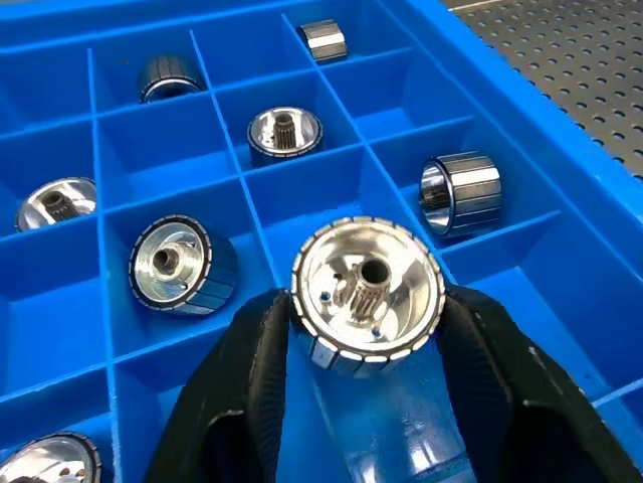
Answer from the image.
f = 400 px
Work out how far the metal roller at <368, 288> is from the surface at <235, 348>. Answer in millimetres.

Somewhere around 38 mm.

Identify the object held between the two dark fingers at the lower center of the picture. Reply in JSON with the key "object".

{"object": "shiny cylindrical metal part with a hollow central post"}

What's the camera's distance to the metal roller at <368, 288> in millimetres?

I'd say 100 mm.

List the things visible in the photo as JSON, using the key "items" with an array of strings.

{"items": ["cylindrical metal parts", "blue divided tray", "black gripper fingers", "perforated metal surface"]}

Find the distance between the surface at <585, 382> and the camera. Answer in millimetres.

Roughly 139 mm from the viewpoint.

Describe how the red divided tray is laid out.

The divided tray is actually blue, and it is laid out as a grid of compartments.

